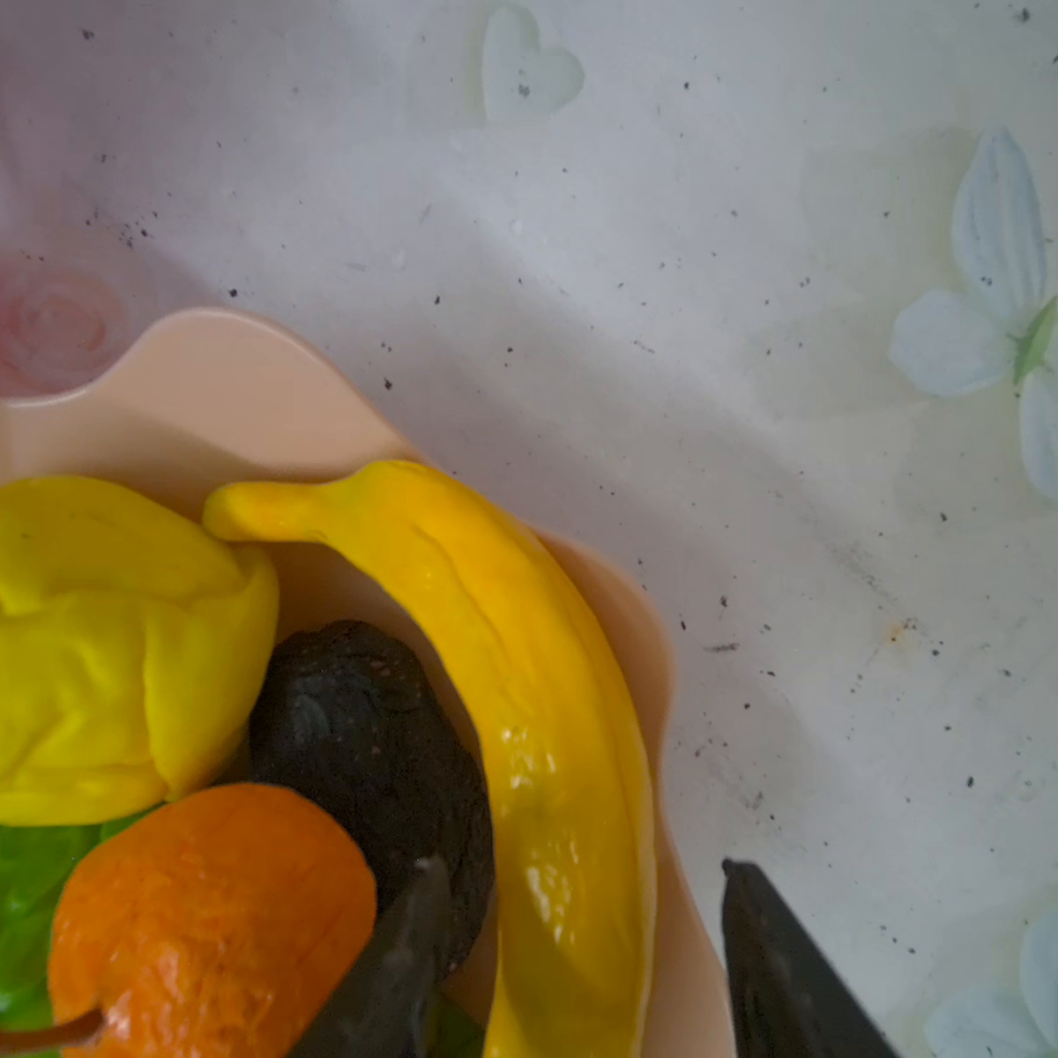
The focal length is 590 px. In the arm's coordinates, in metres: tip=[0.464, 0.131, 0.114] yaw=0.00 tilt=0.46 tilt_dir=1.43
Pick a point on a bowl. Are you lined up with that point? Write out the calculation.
Bowl: pixel (219, 402)
Going straight down, the gripper lands at: (578, 886)
Gap right in the image: about -0.073 m
Gap up in the image: about 0.082 m
Image right, in the arm's axes = (cos(yaw), sin(yaw)) = (cos(0.00), sin(0.00)) = (1.000, 0.000)
Image up, in the arm's axes = (-sin(yaw), cos(yaw)) = (0.000, 1.000)
Move = gap right * image right + gap up * image up = -0.073 * (1.000, 0.000) + 0.082 * (0.000, 1.000) = (-0.073, 0.082) m
New position = tip + move = (0.464, 0.131) + (-0.073, 0.082) = (0.391, 0.213) m
Distance to move = sqrt((-0.073)^2 + 0.082^2) = 0.110 m
Lined up (within 0.02 m)? 0.110 >= 0.02, so no
